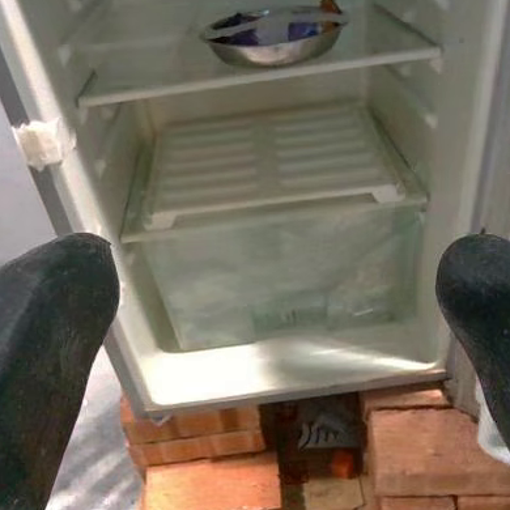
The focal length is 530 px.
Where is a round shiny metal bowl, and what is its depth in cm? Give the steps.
Pixel: (273, 34)
Opposite edges: (210, 48), (346, 22)
Size in the image = sqrt((346 - 210)^2 + (48 - 22)^2) = 138 px
True size: about 14.6 cm
Distance from the camera = focal length * true size / size in the image = 530 * 14.6 / 138 = 56.1 cm
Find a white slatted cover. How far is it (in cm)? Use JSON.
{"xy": [273, 161], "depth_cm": 71.0}
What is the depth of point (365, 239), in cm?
68.4
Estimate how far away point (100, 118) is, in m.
0.62
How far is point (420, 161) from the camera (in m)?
0.65
